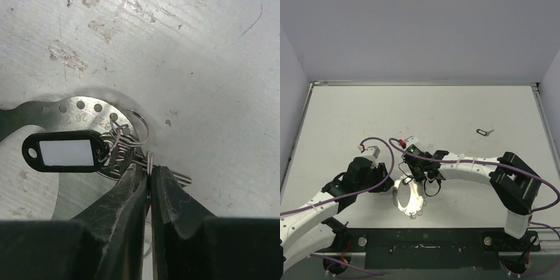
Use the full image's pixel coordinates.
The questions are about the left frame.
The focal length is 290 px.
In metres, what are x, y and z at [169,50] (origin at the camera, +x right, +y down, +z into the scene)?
(0.015, -0.047, 0.153)

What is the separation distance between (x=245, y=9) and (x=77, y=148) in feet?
0.373

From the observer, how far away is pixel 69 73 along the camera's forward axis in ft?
0.520

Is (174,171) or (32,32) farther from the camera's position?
(174,171)

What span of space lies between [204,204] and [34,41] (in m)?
0.134

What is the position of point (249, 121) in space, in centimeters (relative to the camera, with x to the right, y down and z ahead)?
(6.2, -1.0, 16.4)

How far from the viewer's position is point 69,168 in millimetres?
165

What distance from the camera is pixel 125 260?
0.243ft

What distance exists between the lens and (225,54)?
0.502 feet

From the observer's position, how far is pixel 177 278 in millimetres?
57

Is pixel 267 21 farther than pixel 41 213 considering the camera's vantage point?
No

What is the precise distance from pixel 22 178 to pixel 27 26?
0.086 metres

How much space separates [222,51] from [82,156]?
94 millimetres

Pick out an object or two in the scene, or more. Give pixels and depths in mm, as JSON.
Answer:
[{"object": "black white-labelled tag", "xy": [65, 152], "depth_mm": 161}, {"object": "keys", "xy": [118, 154], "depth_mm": 165}]

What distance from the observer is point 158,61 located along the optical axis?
0.509 feet

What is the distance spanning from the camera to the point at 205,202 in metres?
0.180

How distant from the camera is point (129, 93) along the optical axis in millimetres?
161
